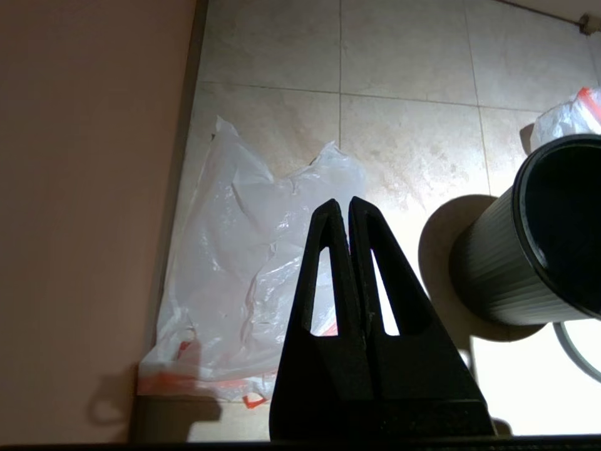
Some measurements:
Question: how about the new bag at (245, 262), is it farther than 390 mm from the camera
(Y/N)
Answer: Y

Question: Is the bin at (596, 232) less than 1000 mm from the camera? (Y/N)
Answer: Y

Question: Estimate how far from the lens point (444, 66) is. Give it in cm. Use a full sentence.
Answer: From the lens, point (444, 66) is about 92 cm away.

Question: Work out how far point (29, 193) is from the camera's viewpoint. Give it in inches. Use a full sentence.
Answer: From the viewpoint of this photo, point (29, 193) is 11 in away.

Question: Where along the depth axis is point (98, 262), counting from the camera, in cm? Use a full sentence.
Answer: The depth of point (98, 262) is 40 cm.

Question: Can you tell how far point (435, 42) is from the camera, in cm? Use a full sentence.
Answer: The range from the camera to point (435, 42) is 95 cm.

